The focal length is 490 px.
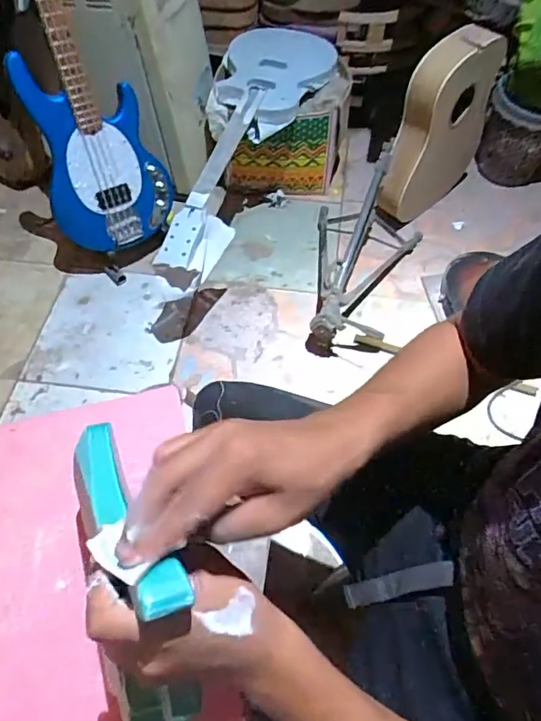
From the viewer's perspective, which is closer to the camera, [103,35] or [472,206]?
[103,35]

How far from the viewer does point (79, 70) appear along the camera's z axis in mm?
1144

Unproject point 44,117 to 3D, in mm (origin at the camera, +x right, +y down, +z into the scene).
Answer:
(-527, -567, 1155)

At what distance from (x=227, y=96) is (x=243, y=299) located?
548mm

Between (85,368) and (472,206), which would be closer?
(85,368)

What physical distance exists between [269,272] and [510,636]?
1.198 metres

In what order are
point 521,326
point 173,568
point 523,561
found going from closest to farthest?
point 173,568 → point 523,561 → point 521,326

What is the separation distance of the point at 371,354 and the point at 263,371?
0.969 feet

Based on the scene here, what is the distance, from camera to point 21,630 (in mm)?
622

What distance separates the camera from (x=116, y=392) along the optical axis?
1.278m

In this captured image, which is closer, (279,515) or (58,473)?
(279,515)

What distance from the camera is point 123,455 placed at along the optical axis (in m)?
0.765

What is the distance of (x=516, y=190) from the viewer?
160.0 centimetres

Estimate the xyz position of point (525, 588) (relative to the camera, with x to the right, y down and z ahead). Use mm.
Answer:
(188, 168, 364)

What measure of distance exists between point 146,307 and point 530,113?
3.974ft

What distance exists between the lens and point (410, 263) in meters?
1.478

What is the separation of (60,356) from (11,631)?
82.0 centimetres

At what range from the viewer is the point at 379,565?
539 millimetres

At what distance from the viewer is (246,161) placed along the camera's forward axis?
1.518m

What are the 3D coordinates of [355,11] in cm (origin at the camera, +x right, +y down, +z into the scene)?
(25.6, -105.0, 148.8)

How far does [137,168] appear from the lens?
4.292 feet

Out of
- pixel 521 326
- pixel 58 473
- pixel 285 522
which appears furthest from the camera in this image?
pixel 58 473

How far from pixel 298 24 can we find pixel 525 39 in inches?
25.77
